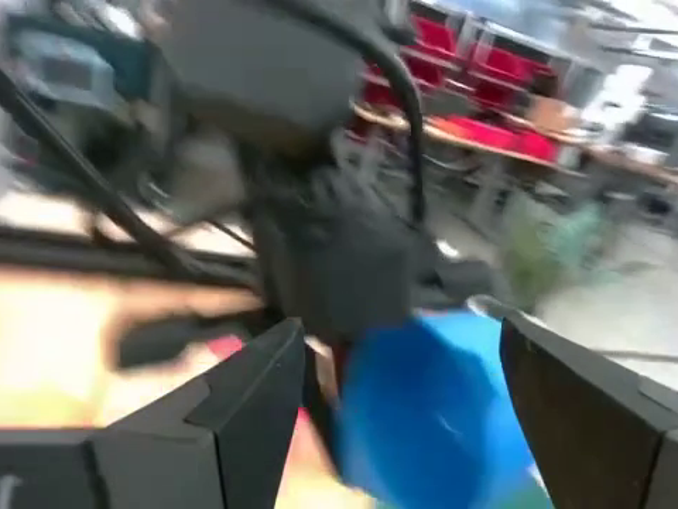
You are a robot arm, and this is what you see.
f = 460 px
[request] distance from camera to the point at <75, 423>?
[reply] Roughly 14.5 in
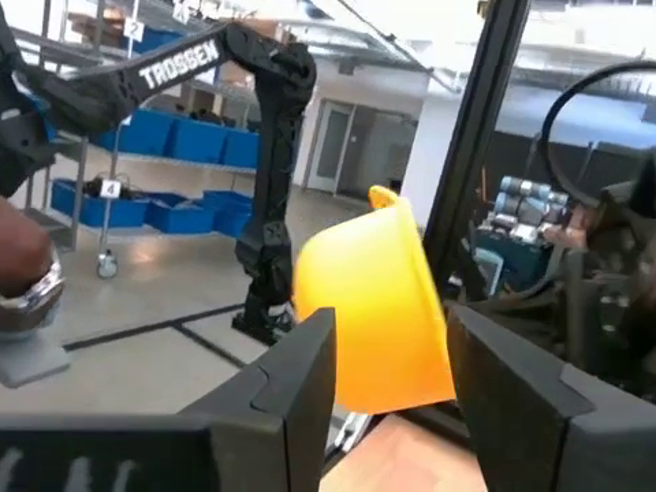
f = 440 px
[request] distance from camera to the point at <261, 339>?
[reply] Roughly 26.2 in
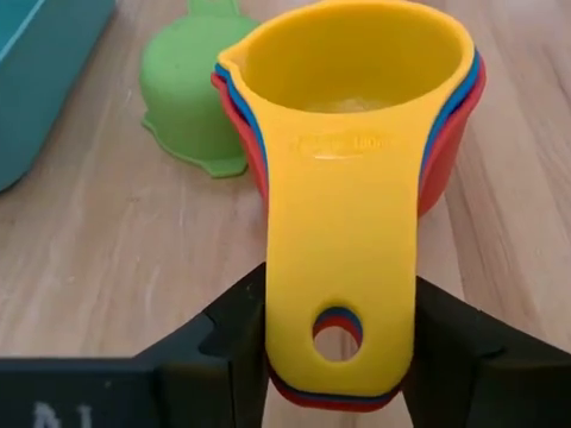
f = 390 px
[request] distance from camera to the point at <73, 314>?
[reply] Roughly 5.7 in
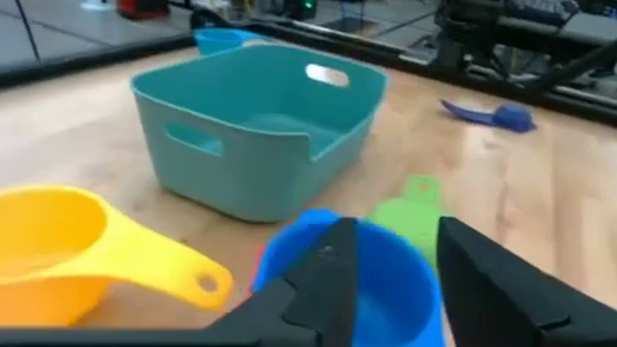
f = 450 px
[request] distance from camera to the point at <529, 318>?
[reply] Roughly 2.3 in
